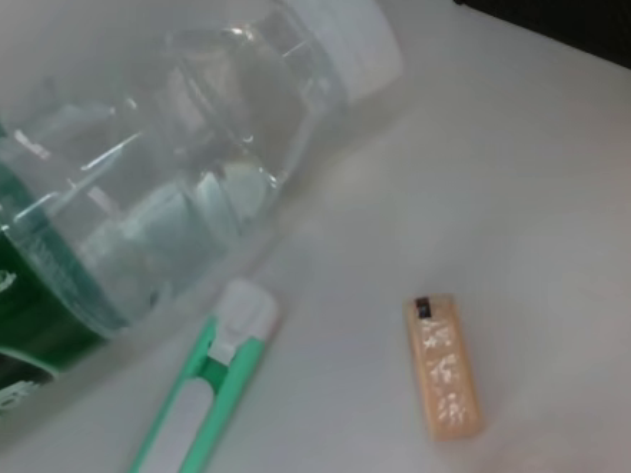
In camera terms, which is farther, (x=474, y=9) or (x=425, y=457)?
(x=474, y=9)

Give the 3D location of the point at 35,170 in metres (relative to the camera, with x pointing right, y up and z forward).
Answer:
(-0.061, 0.014, 0.186)

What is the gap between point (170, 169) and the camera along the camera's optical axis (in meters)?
0.196

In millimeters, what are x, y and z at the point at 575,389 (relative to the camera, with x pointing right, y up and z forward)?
(63, -37, 213)

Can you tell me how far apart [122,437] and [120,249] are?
5.8 centimetres

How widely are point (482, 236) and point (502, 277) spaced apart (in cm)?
1.2

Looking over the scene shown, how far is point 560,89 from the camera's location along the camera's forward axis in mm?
233

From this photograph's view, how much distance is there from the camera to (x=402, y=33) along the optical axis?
0.795 ft

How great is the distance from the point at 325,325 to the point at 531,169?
6.8 cm

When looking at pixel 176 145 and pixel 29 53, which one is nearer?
pixel 176 145

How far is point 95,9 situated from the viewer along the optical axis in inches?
10.10

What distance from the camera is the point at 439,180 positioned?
230 mm

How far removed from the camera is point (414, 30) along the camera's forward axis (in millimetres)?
242

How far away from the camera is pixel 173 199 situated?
198 mm

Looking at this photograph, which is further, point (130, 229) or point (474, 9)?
point (474, 9)

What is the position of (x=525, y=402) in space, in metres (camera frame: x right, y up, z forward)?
(0.051, -0.040, 0.214)

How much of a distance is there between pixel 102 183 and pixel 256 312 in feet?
0.172

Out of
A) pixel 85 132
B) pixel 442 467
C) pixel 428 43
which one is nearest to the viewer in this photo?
pixel 85 132

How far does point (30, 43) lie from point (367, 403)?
0.144 m

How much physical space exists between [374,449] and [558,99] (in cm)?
10.4

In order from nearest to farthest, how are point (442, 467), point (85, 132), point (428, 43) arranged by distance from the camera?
point (85, 132) < point (442, 467) < point (428, 43)

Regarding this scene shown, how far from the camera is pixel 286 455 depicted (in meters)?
0.218

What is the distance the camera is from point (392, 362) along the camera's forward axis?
0.220 m
